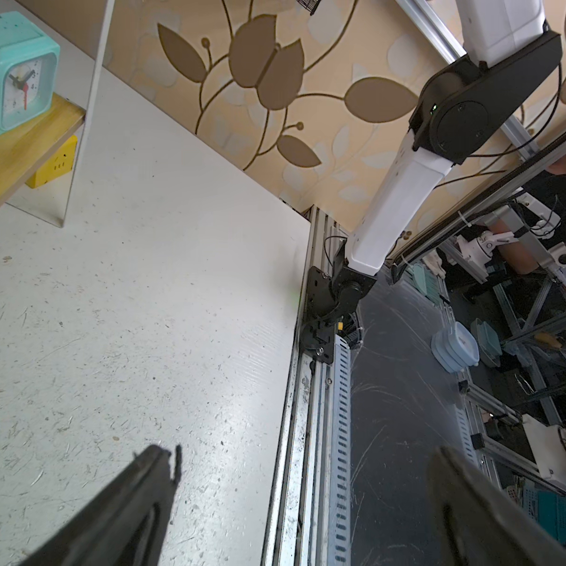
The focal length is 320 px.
**vertical offset, wrist-cam image, gripper line to the clock at pixel (3, 50)**
About 12.2 cm up.

**What lateral offset do the fingertips have to make up to be aligned with the clock at pixel (3, 50)?**
I'd say 19.2 cm to the left.

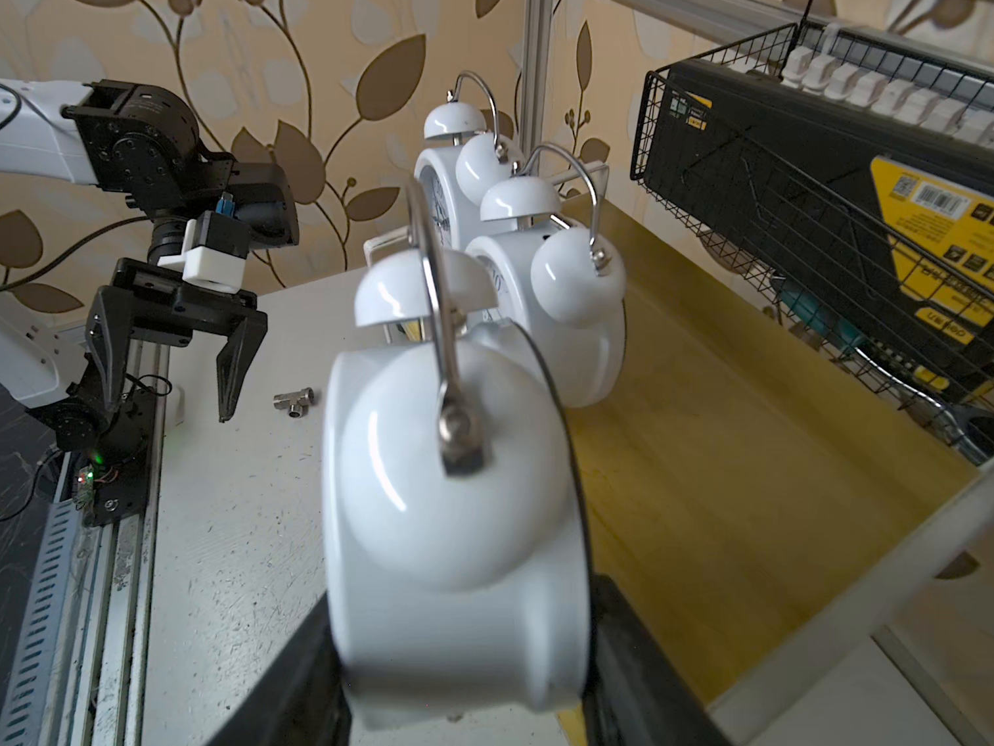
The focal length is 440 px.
**vertical offset, wrist-cam image, gripper line to the basket at pixel (847, 277)**
About 1.2 cm up.

**What lateral offset do the fingertips have to make up to be aligned with the basket at pixel (847, 277)?**
I'd say 22.2 cm to the right.

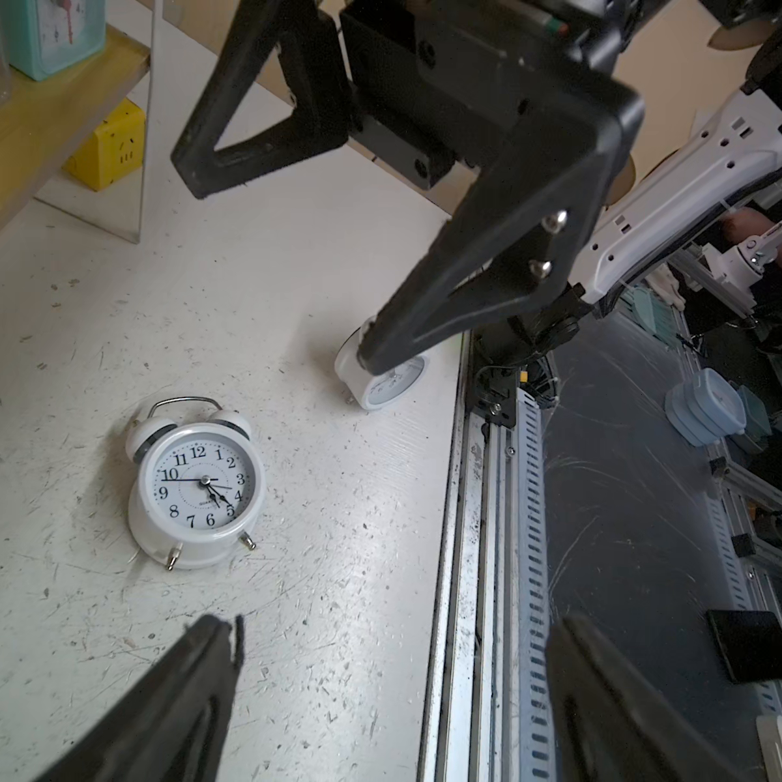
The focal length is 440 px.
**vertical offset, wrist-cam image, gripper line to the teal clock at pixel (53, 30)**
About 14.2 cm up.

**What lateral offset do the fingertips have to make up to be aligned with the teal clock at pixel (53, 30)?**
I'd say 17.5 cm to the left.

